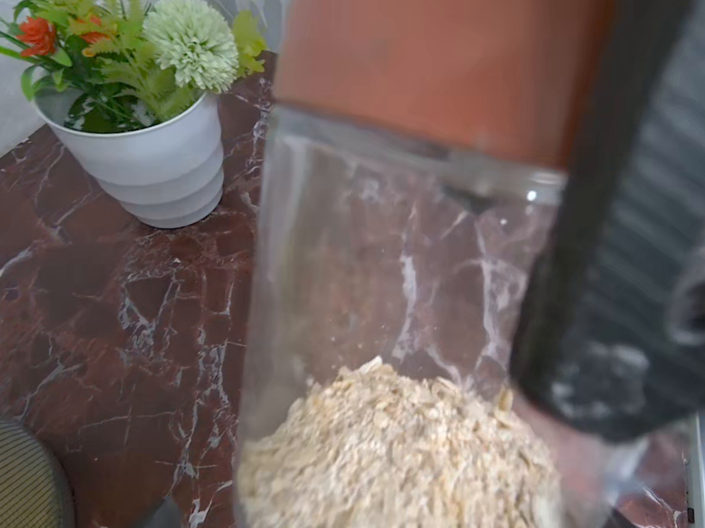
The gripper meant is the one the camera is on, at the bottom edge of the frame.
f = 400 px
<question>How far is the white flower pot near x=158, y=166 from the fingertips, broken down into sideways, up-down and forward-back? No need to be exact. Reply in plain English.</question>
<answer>181 mm left, 31 mm up and 264 mm forward, relative to the hand.</answer>
